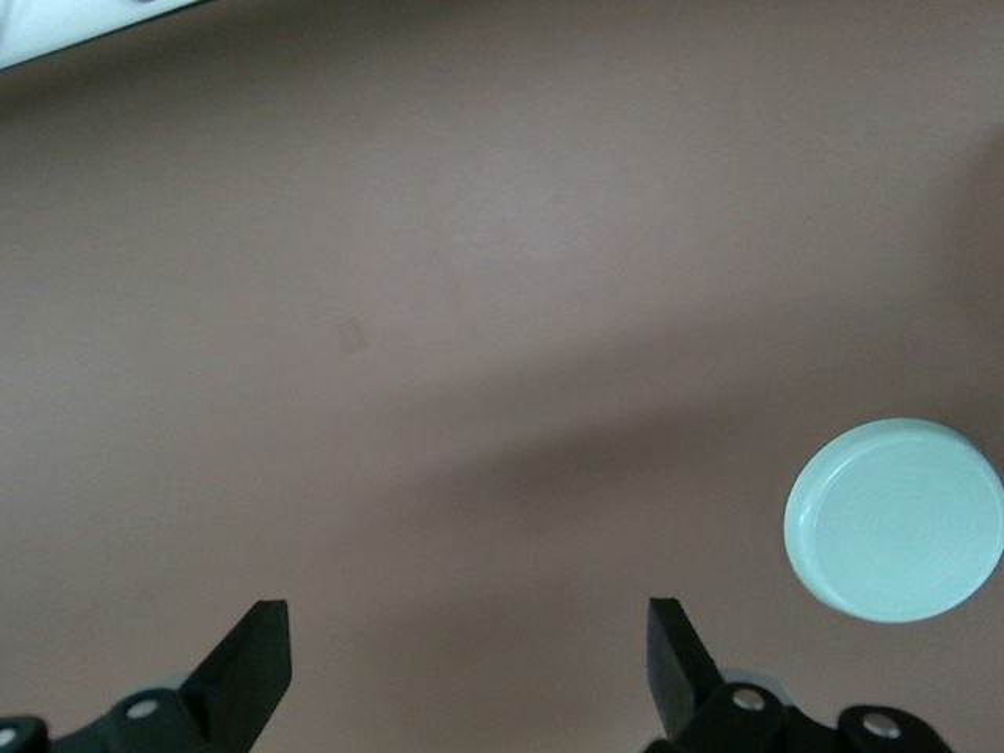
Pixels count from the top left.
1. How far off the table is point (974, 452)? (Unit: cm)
It's 2.2 cm up.
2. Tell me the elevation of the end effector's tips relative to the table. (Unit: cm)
The tips are 34.7 cm up.
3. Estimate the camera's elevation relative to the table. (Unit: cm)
The camera is at 49.8 cm.
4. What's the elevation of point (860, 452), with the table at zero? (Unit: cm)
It's 1.6 cm up.
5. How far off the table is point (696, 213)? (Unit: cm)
Its height is 0.0 cm.
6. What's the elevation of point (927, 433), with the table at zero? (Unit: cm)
It's 1.7 cm up.
